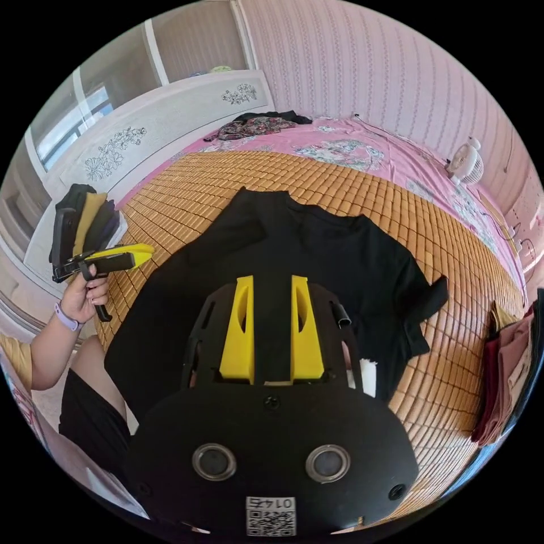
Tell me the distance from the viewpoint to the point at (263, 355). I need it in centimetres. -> About 20.4cm.
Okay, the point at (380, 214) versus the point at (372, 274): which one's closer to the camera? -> The point at (372, 274).
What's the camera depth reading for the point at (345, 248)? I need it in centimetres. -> About 26.6cm.
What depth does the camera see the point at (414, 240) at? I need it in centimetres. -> About 25.9cm.
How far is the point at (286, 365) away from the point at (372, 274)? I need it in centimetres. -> About 19.8cm.
